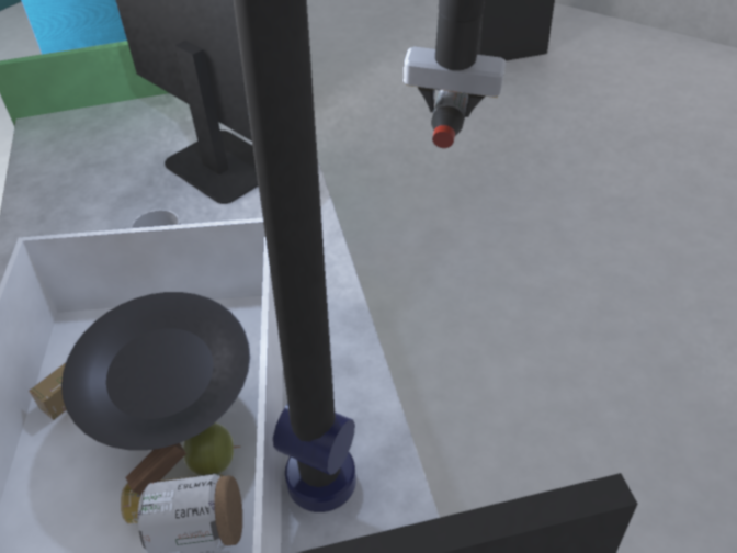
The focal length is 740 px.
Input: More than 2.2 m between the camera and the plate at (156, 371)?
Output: nope
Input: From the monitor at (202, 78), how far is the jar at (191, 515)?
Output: Estimated: 0.830 m.
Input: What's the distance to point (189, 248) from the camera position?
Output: About 1.192 m.
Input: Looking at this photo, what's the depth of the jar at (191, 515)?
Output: Roughly 0.867 m from the viewpoint.
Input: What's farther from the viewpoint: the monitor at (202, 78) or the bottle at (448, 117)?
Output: The monitor, it's more distant.
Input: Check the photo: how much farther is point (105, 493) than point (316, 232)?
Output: Looks like 0.316 m.
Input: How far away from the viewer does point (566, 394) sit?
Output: 1.920 m, roughly.
